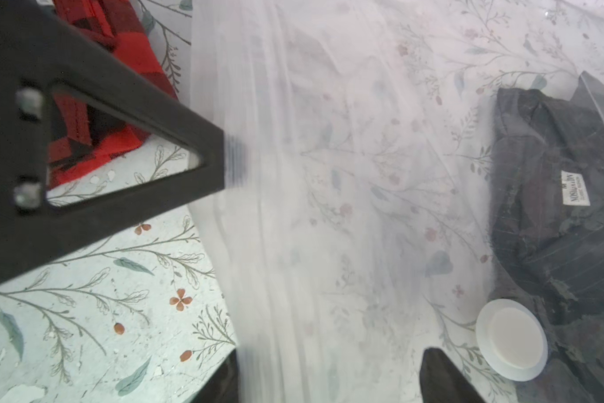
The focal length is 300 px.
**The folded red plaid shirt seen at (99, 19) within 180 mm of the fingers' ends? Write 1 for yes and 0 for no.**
0

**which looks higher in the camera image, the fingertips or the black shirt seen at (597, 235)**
the black shirt seen at (597, 235)

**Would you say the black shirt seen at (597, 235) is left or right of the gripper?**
right

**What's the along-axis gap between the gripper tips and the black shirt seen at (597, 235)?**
16.5 cm

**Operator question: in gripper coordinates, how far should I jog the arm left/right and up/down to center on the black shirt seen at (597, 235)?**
right 23.3 cm / down 6.1 cm

